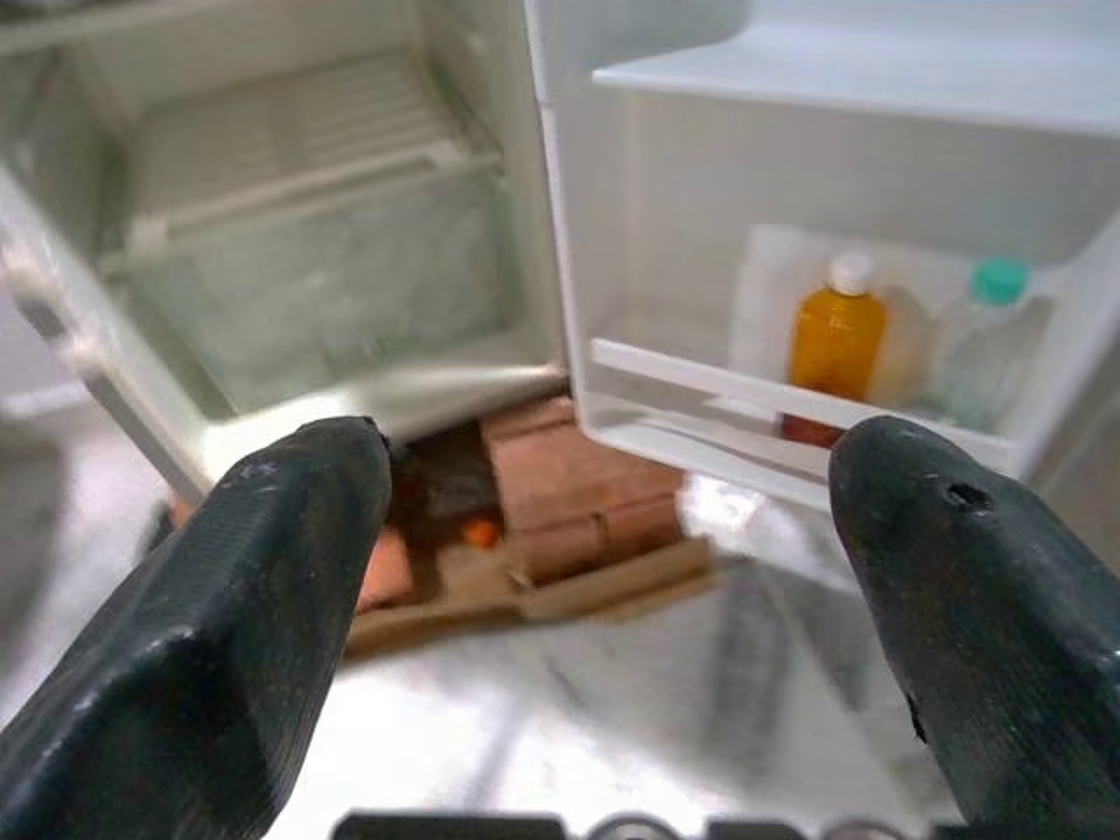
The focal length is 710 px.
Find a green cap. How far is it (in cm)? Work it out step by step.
Location: (998, 279)
Opposite edges: (1000, 259), (1000, 305)
Size in pixels = 305 - 259 = 46 px
Physical size: about 2.9 cm
Depth = focal length * physical size / size in pixels = 710 * 2.9 / 46 = 44.8 cm
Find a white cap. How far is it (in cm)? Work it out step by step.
Location: (849, 270)
Opposite edges: (844, 295), (856, 253)
Size in pixels = sqrt((856 - 844)^2 + (295 - 253)^2) = 44 px
Physical size: about 3.1 cm
Depth = focal length * physical size / size in pixels = 710 * 3.1 / 44 = 50.0 cm
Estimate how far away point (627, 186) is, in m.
0.537
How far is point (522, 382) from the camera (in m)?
0.819
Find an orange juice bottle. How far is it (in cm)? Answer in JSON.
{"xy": [842, 319], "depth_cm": 51.9}
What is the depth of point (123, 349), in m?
0.629
